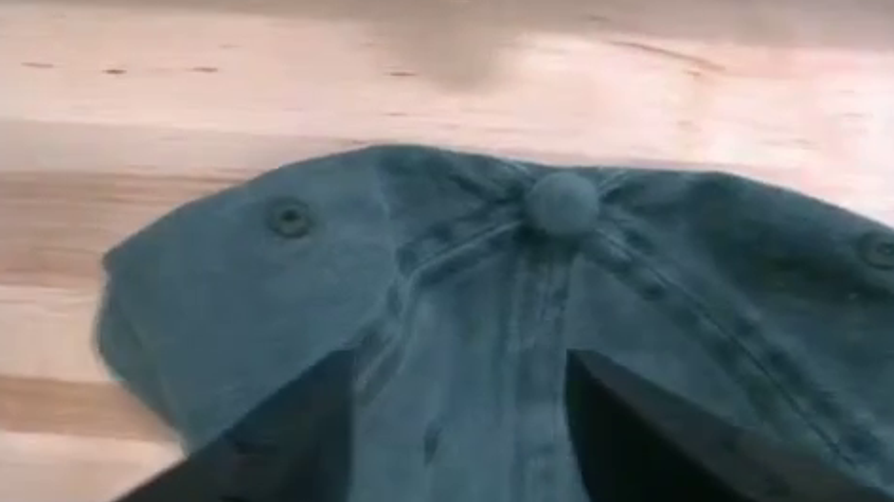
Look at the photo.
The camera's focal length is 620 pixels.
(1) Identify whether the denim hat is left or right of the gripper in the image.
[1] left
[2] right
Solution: 2
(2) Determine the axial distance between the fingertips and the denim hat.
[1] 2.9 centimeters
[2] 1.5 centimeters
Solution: 1
